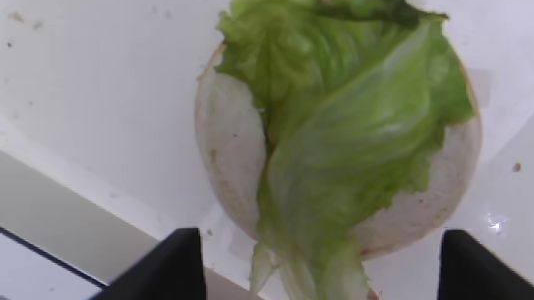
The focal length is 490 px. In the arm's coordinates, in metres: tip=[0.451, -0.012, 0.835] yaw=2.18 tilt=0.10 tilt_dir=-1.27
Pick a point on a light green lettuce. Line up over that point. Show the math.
Light green lettuce: pixel (340, 139)
Going straight down, the gripper lands at: (329, 218)
Gap right in the picture ≈ 0.003 m
Gap up in the picture ≈ 0.025 m
Picture right, in the arm's axes = (cos(yaw), sin(yaw)) = (cos(2.18), sin(2.18)) = (-0.572, 0.820)
Picture up, in the arm's axes = (-sin(yaw), cos(yaw)) = (-0.820, -0.572)
Move = gap right * picture right + gap up * picture up = 0.003 * (-0.572, 0.820) + 0.025 * (-0.820, -0.572) = (-0.022, -0.012) m
New position = tip + move = (0.451, -0.012) + (-0.022, -0.012) = (0.429, -0.024) m
Length of the move = sqrt((-0.022)^2 + (-0.012)^2) = 0.025 m
Already lined up (within 0.02 m)? 0.025 >= 0.02, so no
